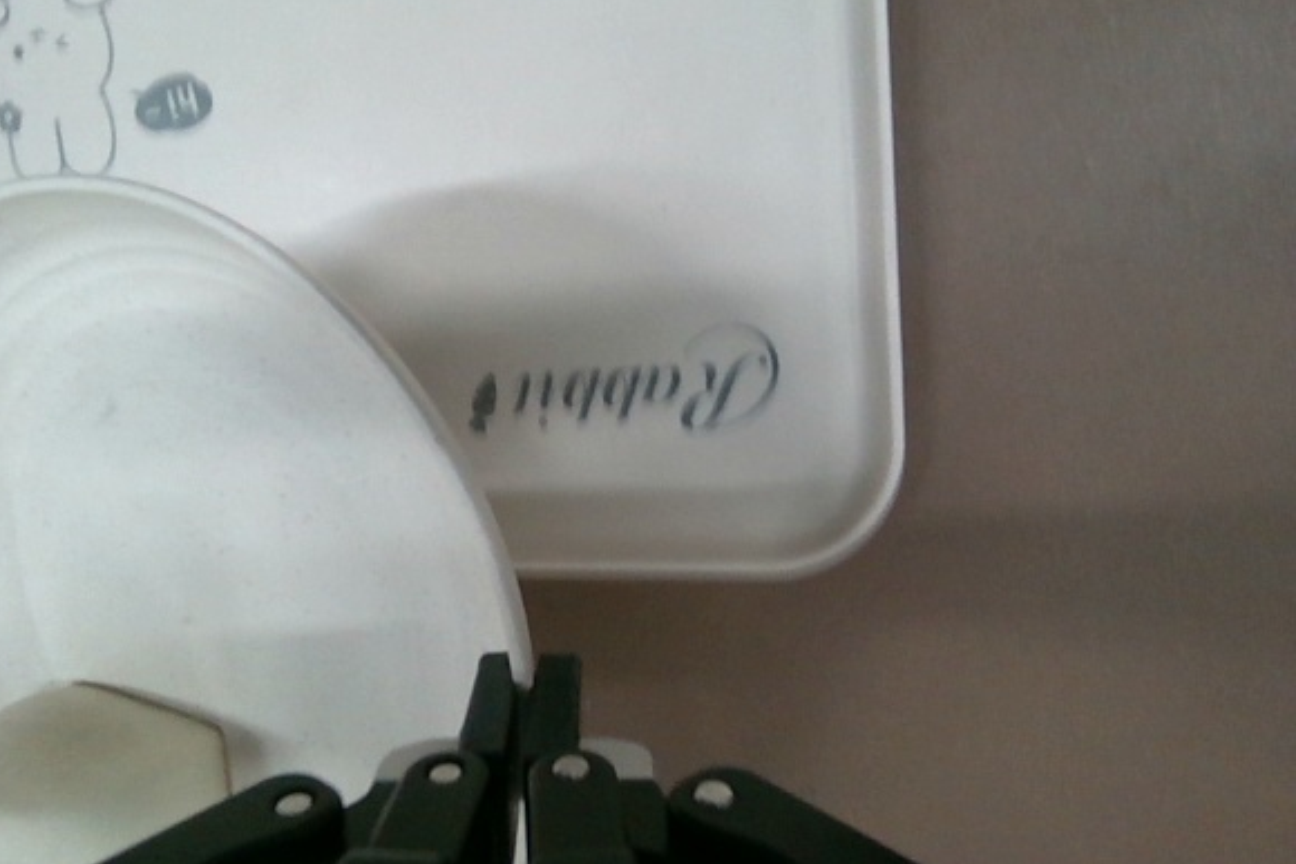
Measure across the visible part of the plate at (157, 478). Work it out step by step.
Actual size ≈ 12.1 cm
Edges: (77, 180), (203, 717)
Size in the image = √((203 − 77)² + (717 − 180)²) = 552 px
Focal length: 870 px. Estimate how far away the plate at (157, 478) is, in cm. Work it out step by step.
Depth = focal length × actual size / size in the image = 870 × 12.1 / 552 = 19.1 cm
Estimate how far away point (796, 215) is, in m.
0.209
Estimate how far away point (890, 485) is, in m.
0.212
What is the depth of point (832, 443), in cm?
21.4
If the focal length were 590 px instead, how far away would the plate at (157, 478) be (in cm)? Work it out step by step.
Depth = focal length × actual size / size in the image = 590 × 12.1 / 552 = 12.9 cm
